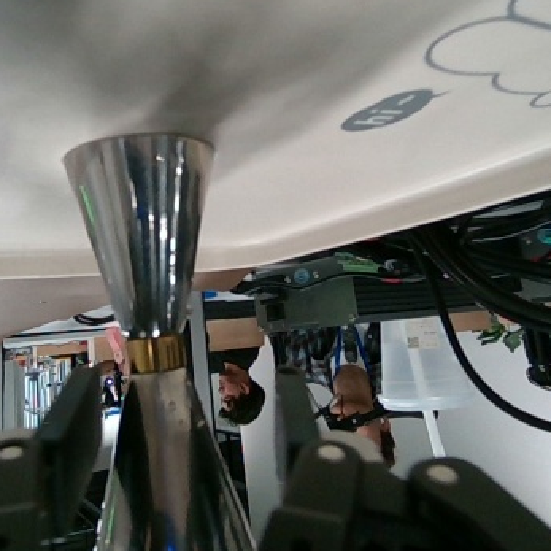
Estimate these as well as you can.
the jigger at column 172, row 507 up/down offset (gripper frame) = Down 0.003m
